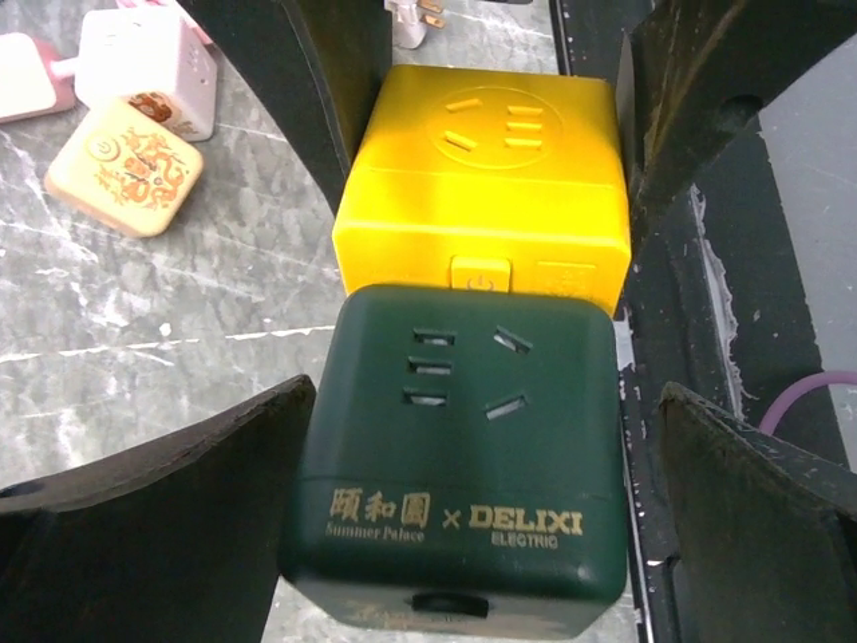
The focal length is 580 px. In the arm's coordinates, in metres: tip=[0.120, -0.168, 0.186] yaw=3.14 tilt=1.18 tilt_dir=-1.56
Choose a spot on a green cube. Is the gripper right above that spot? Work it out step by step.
Green cube: pixel (454, 529)
Spot straight below the gripper: (486, 392)
Gap right in the image: about 0.000 m
Gap up in the image: about -0.031 m
Image right, in the arm's axes = (cos(yaw), sin(yaw)) = (cos(3.14), sin(3.14)) = (-1.000, 0.002)
Image up, in the arm's axes = (-sin(yaw), cos(yaw)) = (-0.002, -1.000)
Move = gap right * image right + gap up * image up = 0.000 * (-1.000, 0.002) + (-0.031) * (-0.002, -1.000) = (0.000, 0.031) m
Goal = tip + move = (0.120, -0.168) + (0.000, 0.031) = (0.120, -0.137) m
Length of the move = sqrt(0.000^2 + 0.031^2) = 0.031 m
Lined up (within 0.02 m)? 0.031 >= 0.02, so no
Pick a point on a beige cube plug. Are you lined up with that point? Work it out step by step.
Beige cube plug: pixel (126, 168)
Spot straight below the gripper: (486, 392)
Gap right in the image: about -0.201 m
Gap up in the image: about 0.140 m
Image right, in the arm's axes = (cos(yaw), sin(yaw)) = (cos(3.14), sin(3.14)) = (-1.000, 0.002)
Image up, in the arm's axes = (-sin(yaw), cos(yaw)) = (-0.002, -1.000)
Move = gap right * image right + gap up * image up = -0.201 * (-1.000, 0.002) + 0.140 * (-0.002, -1.000) = (0.201, -0.140) m
Goal = tip + move = (0.120, -0.168) + (0.201, -0.140) = (0.321, -0.308) m
Length of the move = sqrt(0.201^2 + (-0.140)^2) = 0.245 m
Lined up (within 0.02 m)? 0.245 >= 0.02, so no
